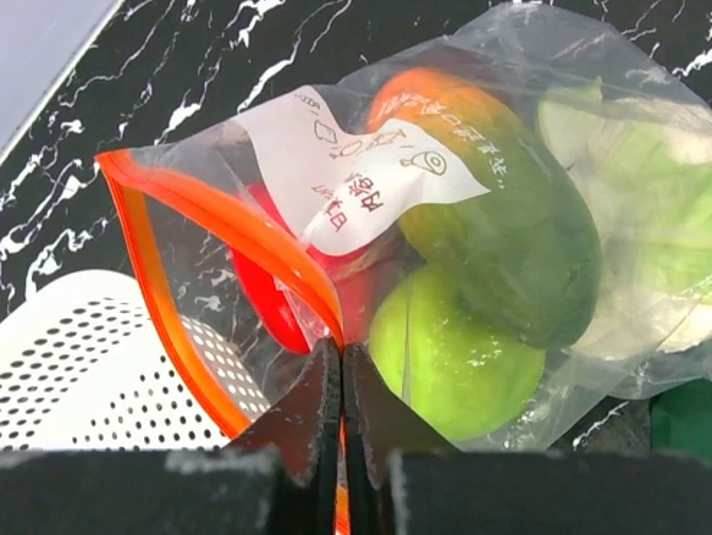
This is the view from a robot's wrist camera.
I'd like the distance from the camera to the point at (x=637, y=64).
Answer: Depth: 0.294 meters.
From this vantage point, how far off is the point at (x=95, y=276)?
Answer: About 0.304 meters.
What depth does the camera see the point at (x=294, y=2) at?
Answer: 0.379 meters from the camera.
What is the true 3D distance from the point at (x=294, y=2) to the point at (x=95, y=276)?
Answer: It comes to 0.221 meters.
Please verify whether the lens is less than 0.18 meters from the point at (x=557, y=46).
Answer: no
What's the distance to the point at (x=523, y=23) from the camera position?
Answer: Depth: 0.319 meters.
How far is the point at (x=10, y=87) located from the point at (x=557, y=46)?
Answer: My estimate is 0.441 meters.
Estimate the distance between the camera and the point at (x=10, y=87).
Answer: It's about 0.479 meters away.
